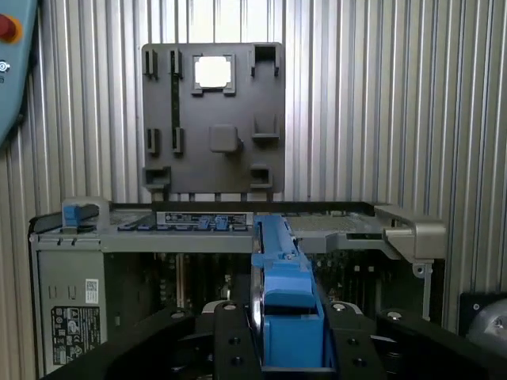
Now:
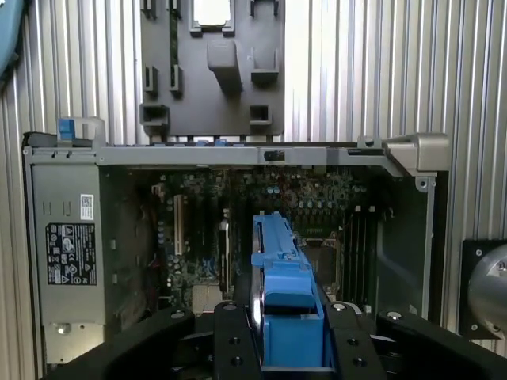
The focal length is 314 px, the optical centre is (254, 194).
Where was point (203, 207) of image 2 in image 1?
[204, 265]
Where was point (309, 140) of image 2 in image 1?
[309, 197]
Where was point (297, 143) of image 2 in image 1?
[297, 203]
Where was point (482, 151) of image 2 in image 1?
[479, 207]
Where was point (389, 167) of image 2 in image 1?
[387, 251]
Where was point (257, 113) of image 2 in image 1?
[258, 174]
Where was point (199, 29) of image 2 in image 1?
[200, 91]
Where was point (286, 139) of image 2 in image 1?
[286, 195]
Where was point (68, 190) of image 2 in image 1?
[73, 275]
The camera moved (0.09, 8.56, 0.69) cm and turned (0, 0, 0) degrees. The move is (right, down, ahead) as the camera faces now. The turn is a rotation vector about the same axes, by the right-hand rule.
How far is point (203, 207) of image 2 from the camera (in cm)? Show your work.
Match in image 1: (204, 265)
Lens distortion: small
Corrected for the turn = (204, 265) rotated by (0, 0, 0) degrees = (204, 265)
Parallax in y = 265 − 207 = 58 px
Pixels from centre = 265 − 194 = 71 px
Depth = (focal length × move down − pixels from centre × move ahead) / parallax = (314 × 8.56 − 71 × 0.69) / 58 = (2687.84 − 48.99) / 58 = 2638.85 / 58 = 45.5 cm
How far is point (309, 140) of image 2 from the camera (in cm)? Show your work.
Match in image 1: (309, 197)
Lens distortion: small
Corrected for the turn = (309, 197) rotated by (0, 0, 0) degrees = (309, 197)
Parallax in y = 197 − 140 = 57 px
Pixels from centre = 197 − 194 = 3 px
Depth = (focal length × move down − pixels from centre × move ahead) / parallax = (314 × 8.56 − 3 × 0.69) / 57 = (2687.84 − 2.07) / 57 = 2685.77 / 57 = 47.1 cm
